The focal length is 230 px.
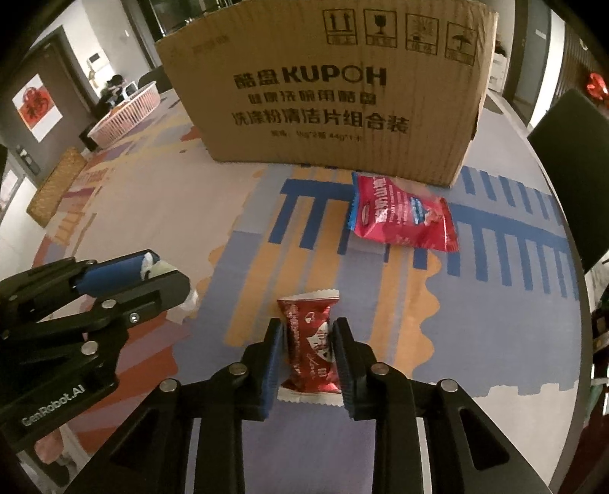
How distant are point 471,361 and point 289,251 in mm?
138

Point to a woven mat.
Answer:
(57, 186)

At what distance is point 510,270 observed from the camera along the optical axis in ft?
0.401

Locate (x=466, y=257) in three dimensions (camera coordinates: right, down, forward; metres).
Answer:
(0.108, -0.003, 0.134)

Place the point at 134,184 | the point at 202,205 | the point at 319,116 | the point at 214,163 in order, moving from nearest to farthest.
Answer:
the point at 319,116, the point at 202,205, the point at 214,163, the point at 134,184

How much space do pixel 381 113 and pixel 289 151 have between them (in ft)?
0.279

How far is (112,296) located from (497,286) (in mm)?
217

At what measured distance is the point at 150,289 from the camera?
9.3cm

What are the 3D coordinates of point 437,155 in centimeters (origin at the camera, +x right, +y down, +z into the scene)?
(9.1, -7.4, 13.4)

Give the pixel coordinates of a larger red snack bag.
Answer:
(404, 215)

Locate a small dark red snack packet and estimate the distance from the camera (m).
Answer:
[310,342], 0.108 m

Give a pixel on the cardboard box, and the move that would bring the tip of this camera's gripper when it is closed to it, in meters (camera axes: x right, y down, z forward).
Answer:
[335,87], offset (0.016, -0.144, -0.014)

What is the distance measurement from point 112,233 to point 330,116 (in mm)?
272

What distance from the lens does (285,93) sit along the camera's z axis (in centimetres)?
12.8

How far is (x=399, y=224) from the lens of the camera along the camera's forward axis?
12.3 centimetres

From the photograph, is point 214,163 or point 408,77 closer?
point 408,77

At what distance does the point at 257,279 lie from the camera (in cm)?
15.2

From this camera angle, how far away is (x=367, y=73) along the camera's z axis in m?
0.099

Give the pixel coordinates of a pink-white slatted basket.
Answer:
(126,114)

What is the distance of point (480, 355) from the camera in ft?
0.343

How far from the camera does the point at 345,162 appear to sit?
0.572 feet

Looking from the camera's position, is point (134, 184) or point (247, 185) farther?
point (134, 184)
